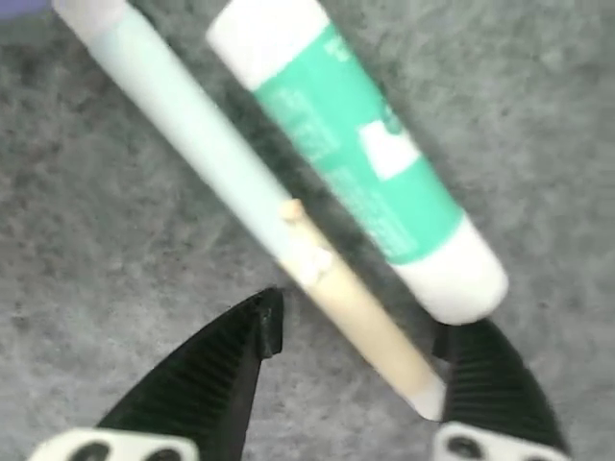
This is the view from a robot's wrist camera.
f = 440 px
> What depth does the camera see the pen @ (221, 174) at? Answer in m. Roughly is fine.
about 0.10 metres
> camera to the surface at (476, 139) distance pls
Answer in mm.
about 107 millimetres
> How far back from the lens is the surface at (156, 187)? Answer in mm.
about 113 millimetres
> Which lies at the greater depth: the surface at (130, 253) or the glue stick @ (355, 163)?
the surface at (130, 253)
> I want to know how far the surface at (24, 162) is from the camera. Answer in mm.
about 111 millimetres
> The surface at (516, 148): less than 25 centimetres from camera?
yes
